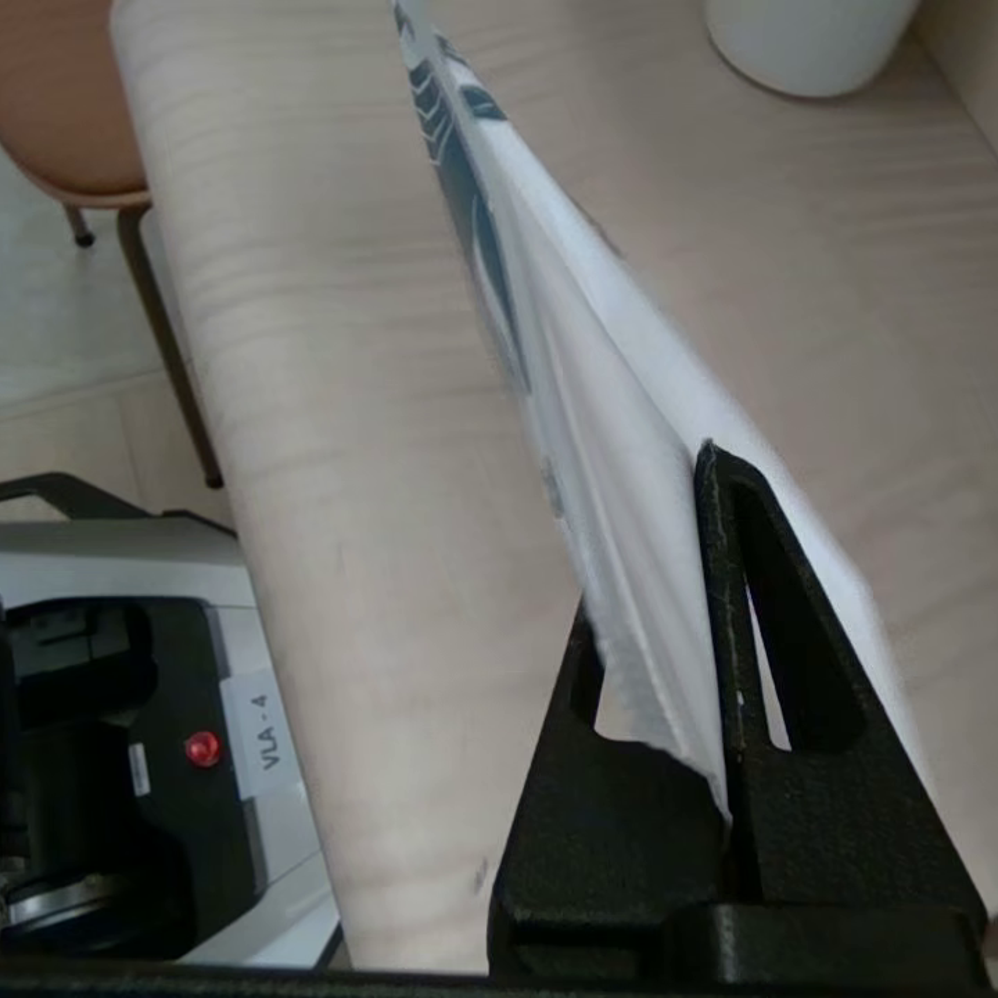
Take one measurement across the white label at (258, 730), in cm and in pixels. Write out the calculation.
Real span ≈ 10.6 cm
Edge pixels: (247, 672), (271, 790)
Span in pixels = √((271 - 247)² + (790 - 672)²) = 120 px
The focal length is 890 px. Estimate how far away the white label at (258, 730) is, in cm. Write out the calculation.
Distance = focal length · real span / span in pixels = 890 · 10.6 / 120 = 78.6 cm
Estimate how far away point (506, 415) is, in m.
0.317
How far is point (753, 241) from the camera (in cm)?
37.1
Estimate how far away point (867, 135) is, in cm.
40.8
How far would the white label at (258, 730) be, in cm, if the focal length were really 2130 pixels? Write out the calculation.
Distance = focal length · real span / span in pixels = 2130 · 10.6 / 120 = 188.2 cm
